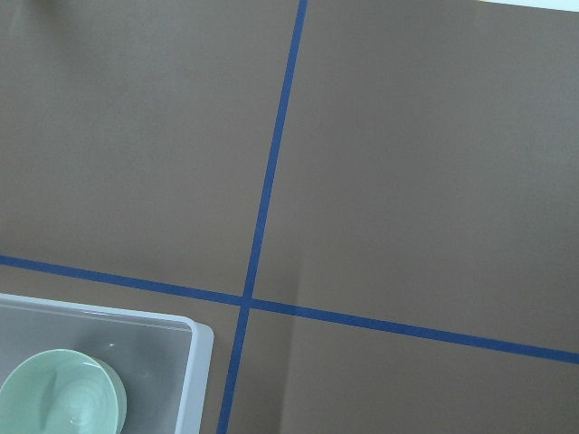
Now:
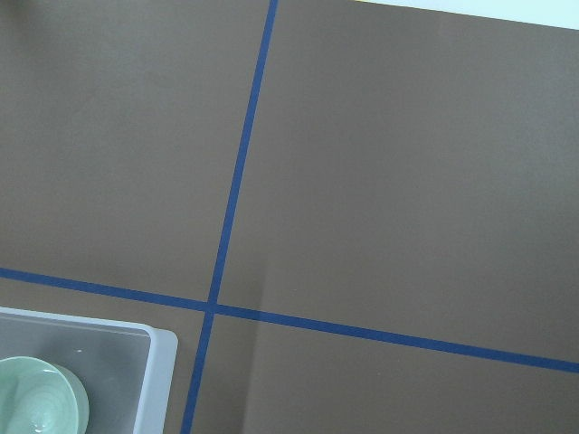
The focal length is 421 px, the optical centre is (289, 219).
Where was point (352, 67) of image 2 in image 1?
[386, 58]
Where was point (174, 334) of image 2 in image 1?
[209, 327]
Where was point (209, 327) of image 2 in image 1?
[245, 322]
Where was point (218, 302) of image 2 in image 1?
[253, 297]
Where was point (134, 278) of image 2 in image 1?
[169, 273]
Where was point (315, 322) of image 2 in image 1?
[352, 317]
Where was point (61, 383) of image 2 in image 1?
[100, 377]
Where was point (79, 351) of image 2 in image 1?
[115, 345]
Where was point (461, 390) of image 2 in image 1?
[504, 387]
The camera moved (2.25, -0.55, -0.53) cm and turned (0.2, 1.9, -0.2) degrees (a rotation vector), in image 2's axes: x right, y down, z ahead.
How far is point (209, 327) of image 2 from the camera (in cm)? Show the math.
In image 1: (245, 322)
Lens distortion: small
Corrected for the turn = (245, 322) rotated by (-0.2, -1.9, 0.2) degrees = (230, 324)
Shift in x = 230 - 209 = 21 px
Pixels from centre = 230 - 289 = -59 px
Depth = (focal length * move right - pixels from centre * move ahead) / shift = (421 * 2.25 - (-59) * (-0.53)) / 21 = (947.25 - 31.27) / 21 = 915.98 / 21 = 43.6 cm
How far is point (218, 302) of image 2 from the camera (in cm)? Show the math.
In image 1: (253, 297)
Lens distortion: small
Corrected for the turn = (253, 297) rotated by (-0.2, -1.9, 0.2) degrees = (239, 299)
Shift in x = 239 - 218 = 21 px
Pixels from centre = 239 - 289 = -50 px
Depth = (focal length * move right - pixels from centre * move ahead) / shift = (421 * 2.25 - (-50) * (-0.53)) / 21 = (947.25 - 26.5) / 21 = 920.75 / 21 = 43.8 cm
